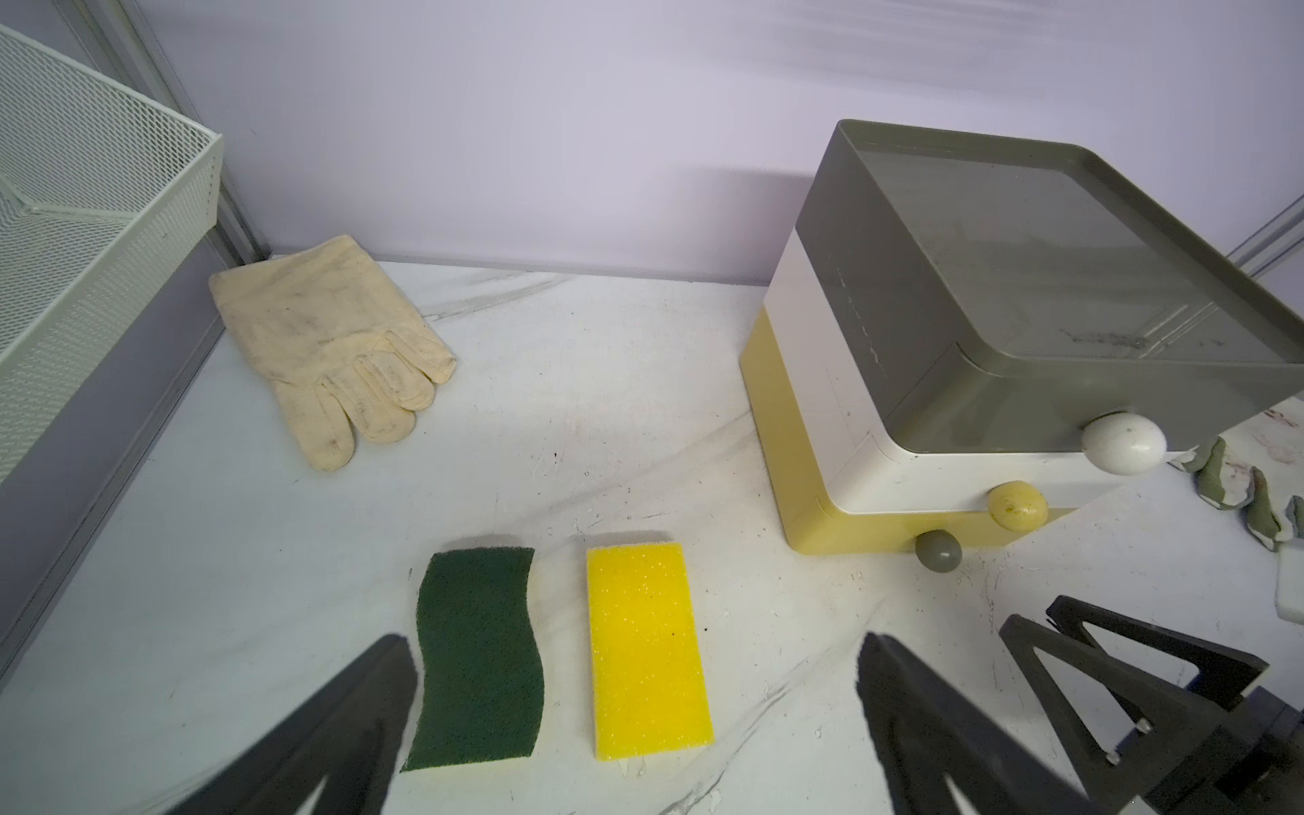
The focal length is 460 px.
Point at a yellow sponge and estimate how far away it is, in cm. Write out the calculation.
Pixel: (649, 689)
Edges: (593, 655), (697, 644)
Apparent span = √((697 − 593)² + (655 − 644)²) = 105 px
Physical span ≈ 6.6 cm
Depth = focal length × physical span / apparent span = 460 × 6.6 / 105 = 28.9 cm
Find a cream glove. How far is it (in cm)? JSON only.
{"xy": [346, 352], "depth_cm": 40.3}
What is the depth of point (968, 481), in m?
0.26
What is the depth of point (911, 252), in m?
0.23
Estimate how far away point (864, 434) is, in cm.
26.6
